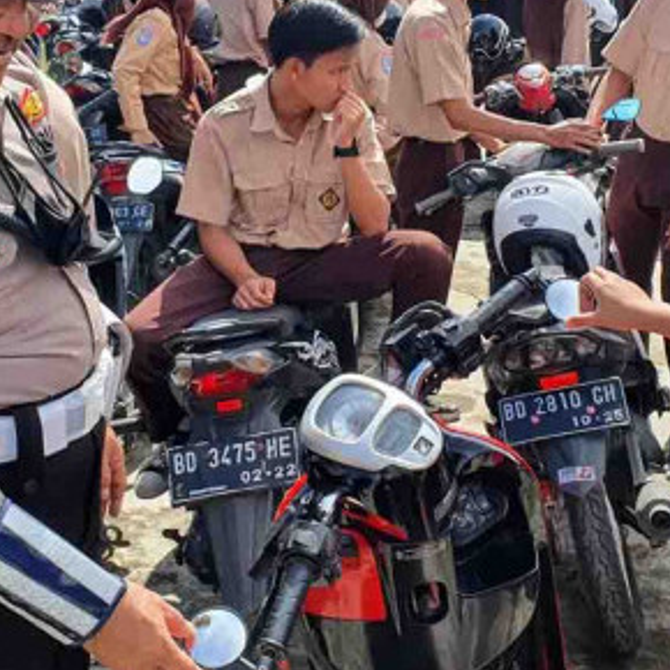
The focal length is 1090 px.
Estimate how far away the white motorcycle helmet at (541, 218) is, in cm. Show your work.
Edges: (491, 222), (603, 222)
True size ≈ 30.7 cm
Size in pixels = 603 − 491 = 112 px
Distance from the camera = focal length × true size / size in pixels = 1090 × 30.7 / 112 = 298.8 cm
